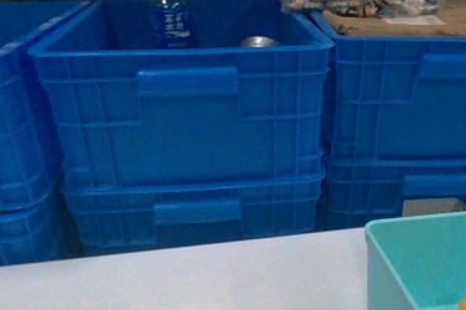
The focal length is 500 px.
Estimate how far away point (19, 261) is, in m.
0.554
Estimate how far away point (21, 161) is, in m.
0.513
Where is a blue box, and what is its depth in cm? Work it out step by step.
Location: (215, 110)
Opposite edges: (50, 97), (322, 81)
Size in pixels = sqrt((322 - 50)^2 + (97 - 81)^2) = 272 px
Physical size ≈ 29.0 cm
Depth = focal length * physical size / size in pixels = 500 * 29.0 / 272 = 53.3 cm
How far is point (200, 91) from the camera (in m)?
0.524
